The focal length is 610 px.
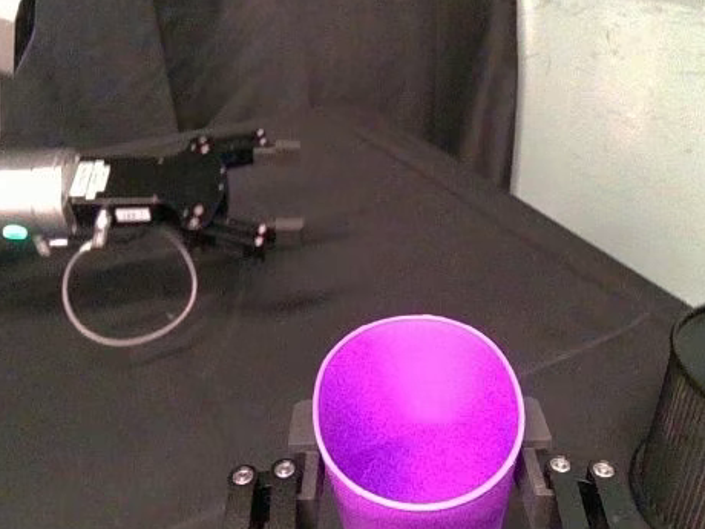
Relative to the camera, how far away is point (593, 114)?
84.3 cm

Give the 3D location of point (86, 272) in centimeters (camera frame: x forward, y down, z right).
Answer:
(52.7, 0.6, -22.9)

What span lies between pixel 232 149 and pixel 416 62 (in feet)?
1.777

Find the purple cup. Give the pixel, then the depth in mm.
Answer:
(419,428), 179 mm

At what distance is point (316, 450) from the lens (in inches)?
5.98

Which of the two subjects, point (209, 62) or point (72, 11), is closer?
point (72, 11)

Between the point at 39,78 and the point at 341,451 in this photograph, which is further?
the point at 39,78

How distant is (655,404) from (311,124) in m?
0.580

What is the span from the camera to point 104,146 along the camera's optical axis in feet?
2.588

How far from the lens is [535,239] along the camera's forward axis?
539 millimetres

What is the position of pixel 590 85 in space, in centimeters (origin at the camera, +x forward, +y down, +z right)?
(83.2, -25.5, 33.9)

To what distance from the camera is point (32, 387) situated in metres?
0.412

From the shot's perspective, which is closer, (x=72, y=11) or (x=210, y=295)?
(x=210, y=295)

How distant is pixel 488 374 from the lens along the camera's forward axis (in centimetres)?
16.1

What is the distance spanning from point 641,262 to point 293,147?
606 millimetres

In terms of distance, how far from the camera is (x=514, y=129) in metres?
0.992

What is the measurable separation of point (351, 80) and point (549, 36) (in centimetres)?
30.9

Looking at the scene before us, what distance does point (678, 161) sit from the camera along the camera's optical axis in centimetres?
73.1
